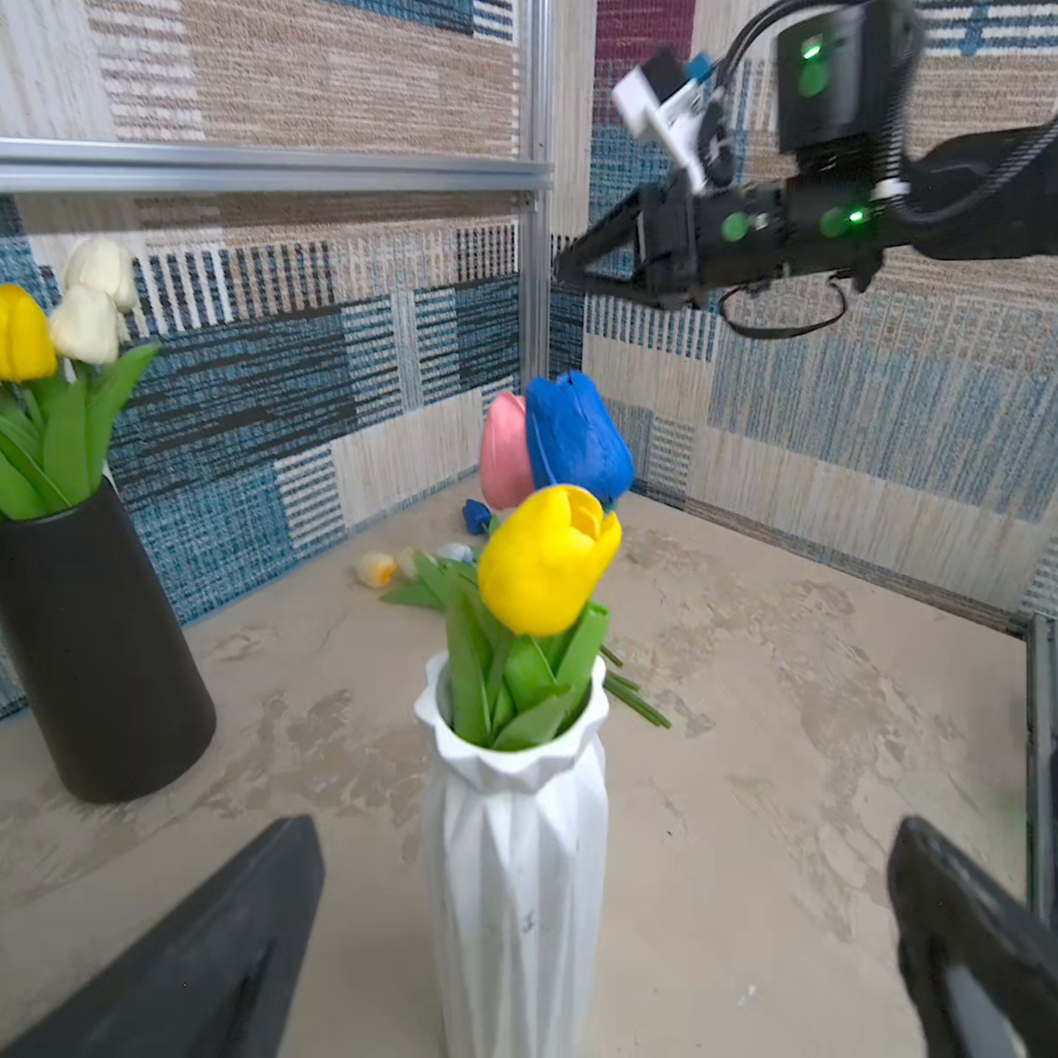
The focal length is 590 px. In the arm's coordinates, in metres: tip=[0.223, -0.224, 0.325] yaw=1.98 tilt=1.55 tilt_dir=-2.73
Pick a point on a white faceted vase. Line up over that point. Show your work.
White faceted vase: pixel (517, 809)
Where the gripper would land: below the picture
Error right in the picture ≈ -0.024 m
Error up in the picture ≈ 0.081 m
Picture right, in the arm's axes = (cos(yaw), sin(yaw)) = (cos(1.98), sin(1.98)) = (-0.398, 0.917)
Picture up, in the arm's axes = (-sin(yaw), cos(yaw)) = (-0.917, -0.398)
Move = error right × picture right + error up × picture up = -0.024 × (-0.398, 0.917) + 0.081 × (-0.917, -0.398) = (-0.065, -0.054) m
Goal = tip + move = (0.223, -0.224) + (-0.065, -0.054) = (0.158, -0.278) m
Distance to move = √((-0.065)² + (-0.054)²) = 0.085 m
Already lined up (within 0.02 m)? 0.085 ≥ 0.02, so no
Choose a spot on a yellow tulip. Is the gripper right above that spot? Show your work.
Yellow tulip: pixel (552, 548)
Where the gripper would land: below the picture
Error right in the picture ≈ -0.011 m
Error up in the picture ≈ 0.083 m
Picture right, in the arm's axes = (cos(yaw), sin(yaw)) = (cos(1.98), sin(1.98)) = (-0.398, 0.917)
Picture up, in the arm's axes = (-sin(yaw), cos(yaw)) = (-0.917, -0.398)
Move = error right × picture right + error up × picture up = -0.011 × (-0.398, 0.917) + 0.083 × (-0.917, -0.398) = (-0.072, -0.043) m
Goal = tip + move = (0.223, -0.224) + (-0.072, -0.043) = (0.151, -0.267) m
Distance to move = √((-0.072)² + (-0.043)²) = 0.084 m
Lined up (within 0.02 m)? 0.084 ≥ 0.02, so no
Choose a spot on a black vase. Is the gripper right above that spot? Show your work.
Black vase: pixel (122, 707)
Where the gripper would land: below the picture
Error right in the picture ≈ -0.308 m
Error up in the picture ≈ 0.238 m
Picture right, in the arm's axes = (cos(yaw), sin(yaw)) = (cos(1.98), sin(1.98)) = (-0.398, 0.917)
Picture up, in the arm's axes = (-sin(yaw), cos(yaw)) = (-0.917, -0.398)
Move = error right × picture right + error up × picture up = -0.308 × (-0.398, 0.917) + 0.238 × (-0.917, -0.398) = (-0.096, -0.377) m
Goal = tip + move = (0.223, -0.224) + (-0.096, -0.377) = (0.127, -0.601) m
Distance to move = √((-0.096)² + (-0.377)²) = 0.389 m
Lined up (within 0.02 m)? 0.389 ≥ 0.02, so no
